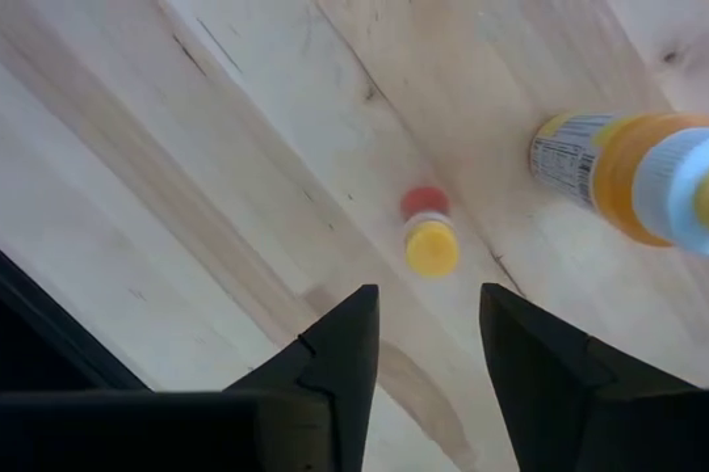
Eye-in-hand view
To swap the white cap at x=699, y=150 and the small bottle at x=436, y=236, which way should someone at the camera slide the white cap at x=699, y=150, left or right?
left

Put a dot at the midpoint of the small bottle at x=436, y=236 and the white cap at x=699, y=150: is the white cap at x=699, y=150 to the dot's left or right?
right

